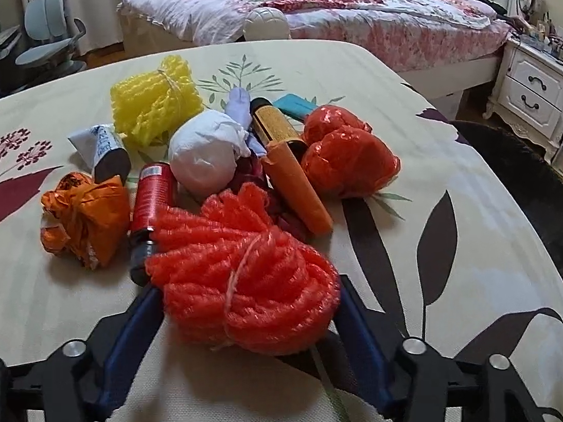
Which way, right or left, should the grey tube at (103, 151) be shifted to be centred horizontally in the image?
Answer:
right
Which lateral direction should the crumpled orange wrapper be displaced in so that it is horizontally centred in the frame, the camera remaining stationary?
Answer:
right
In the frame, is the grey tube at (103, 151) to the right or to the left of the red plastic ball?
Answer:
left
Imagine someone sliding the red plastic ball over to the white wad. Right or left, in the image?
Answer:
left
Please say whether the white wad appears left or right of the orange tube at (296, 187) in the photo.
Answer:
left
